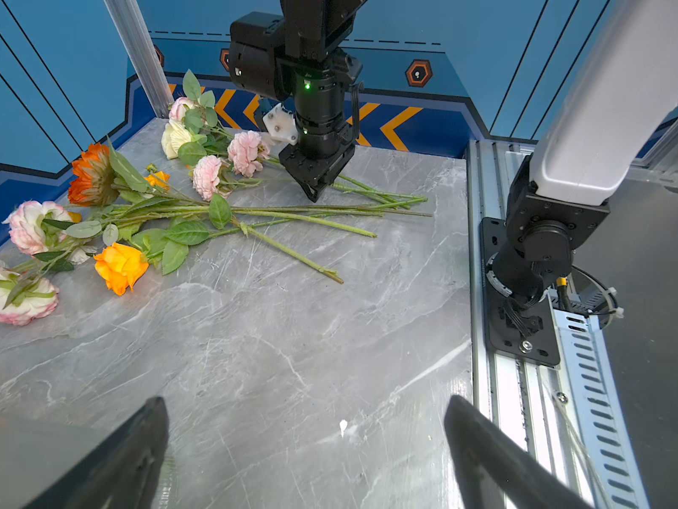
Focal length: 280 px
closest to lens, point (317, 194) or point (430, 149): point (317, 194)
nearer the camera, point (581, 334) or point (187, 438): point (187, 438)
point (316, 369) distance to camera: 32.2 cm
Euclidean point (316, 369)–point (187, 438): 14.4 cm
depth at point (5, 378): 29.3 cm
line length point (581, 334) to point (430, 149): 40.8 cm
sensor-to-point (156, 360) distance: 31.6 cm
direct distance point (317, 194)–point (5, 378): 43.6 cm
